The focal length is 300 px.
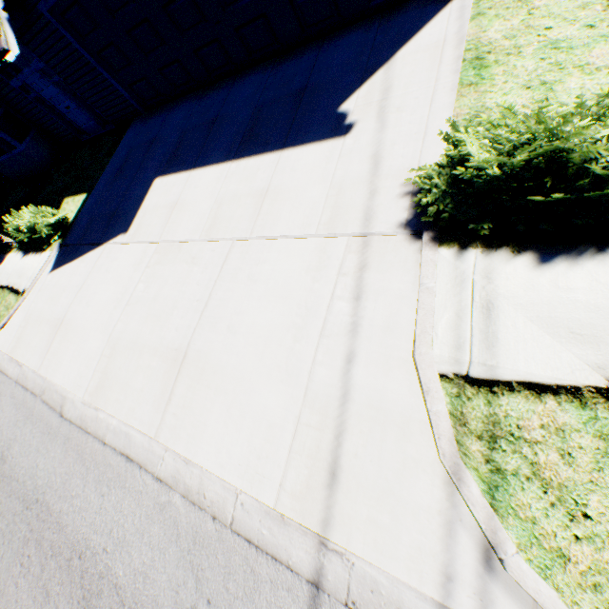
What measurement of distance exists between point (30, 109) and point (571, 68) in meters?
16.0

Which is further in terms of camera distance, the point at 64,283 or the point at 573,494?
the point at 64,283

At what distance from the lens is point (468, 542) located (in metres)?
2.34

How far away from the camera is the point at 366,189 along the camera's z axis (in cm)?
424

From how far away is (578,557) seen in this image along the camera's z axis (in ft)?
6.61

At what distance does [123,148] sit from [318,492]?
434 inches

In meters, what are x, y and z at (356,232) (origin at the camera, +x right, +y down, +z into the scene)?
(0.69, -0.95, 4.02)

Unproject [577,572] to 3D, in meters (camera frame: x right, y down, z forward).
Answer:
(1.78, 1.75, 1.99)

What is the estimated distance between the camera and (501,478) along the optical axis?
2.34 m

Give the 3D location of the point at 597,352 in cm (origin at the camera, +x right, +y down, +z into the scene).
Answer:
(228, 37, 237)

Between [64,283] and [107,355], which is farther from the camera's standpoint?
[64,283]

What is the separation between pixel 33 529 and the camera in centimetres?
466

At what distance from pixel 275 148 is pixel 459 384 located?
16.5ft

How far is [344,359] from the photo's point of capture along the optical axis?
335 centimetres

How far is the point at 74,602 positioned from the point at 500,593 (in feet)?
15.9

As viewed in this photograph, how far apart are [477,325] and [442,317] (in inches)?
12.4

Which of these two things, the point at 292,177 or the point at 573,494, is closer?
the point at 573,494

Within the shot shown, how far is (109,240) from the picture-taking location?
24.3ft

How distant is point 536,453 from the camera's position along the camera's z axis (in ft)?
7.57

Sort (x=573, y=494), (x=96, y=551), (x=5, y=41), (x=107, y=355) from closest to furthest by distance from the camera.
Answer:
(x=573, y=494) → (x=96, y=551) → (x=107, y=355) → (x=5, y=41)

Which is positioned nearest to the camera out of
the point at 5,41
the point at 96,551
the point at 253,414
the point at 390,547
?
the point at 390,547

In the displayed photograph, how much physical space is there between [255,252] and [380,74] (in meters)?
3.66

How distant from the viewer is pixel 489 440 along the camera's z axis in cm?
247
